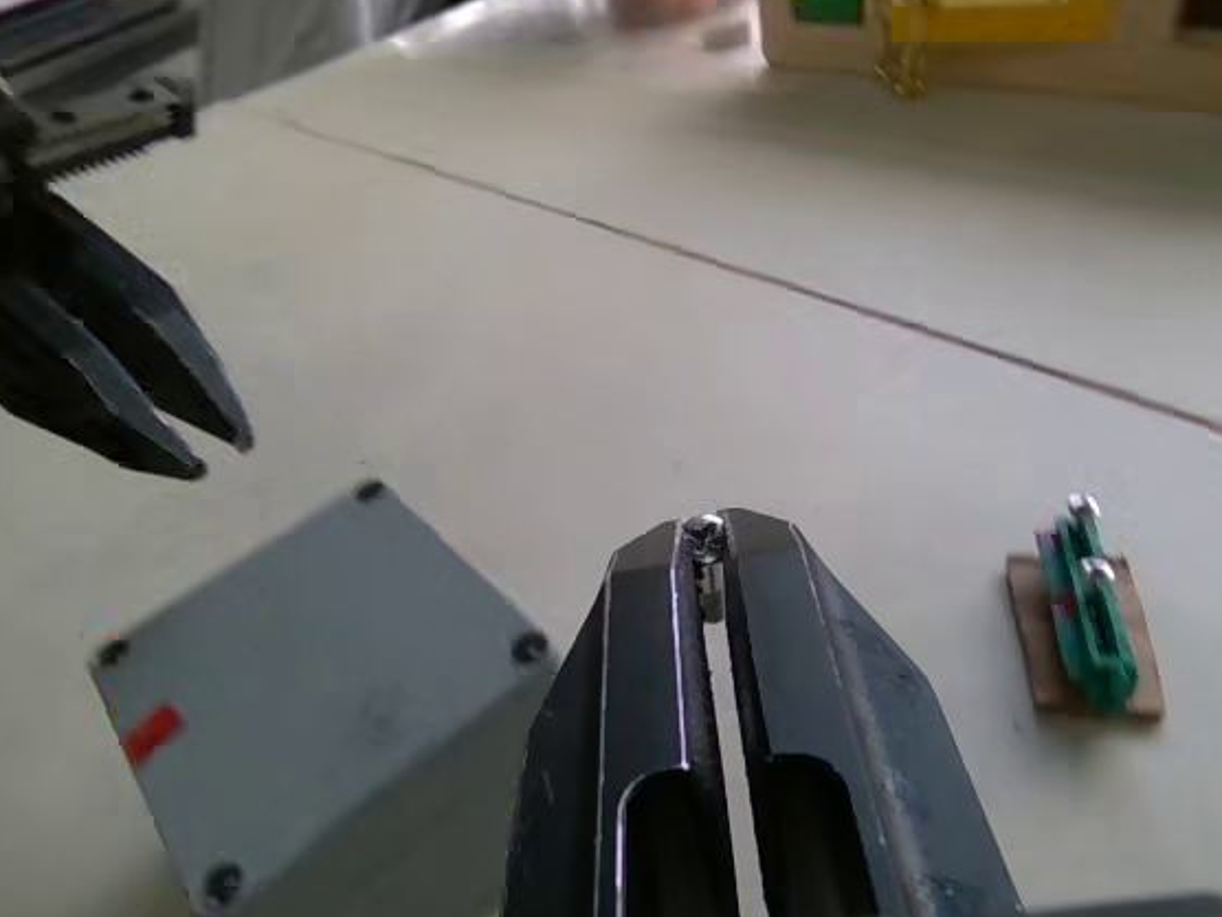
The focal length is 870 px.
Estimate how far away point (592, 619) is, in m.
0.08
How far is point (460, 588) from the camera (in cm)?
16.3
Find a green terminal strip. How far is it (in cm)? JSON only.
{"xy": [1093, 636], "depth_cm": 17.2}
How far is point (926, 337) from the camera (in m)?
0.28
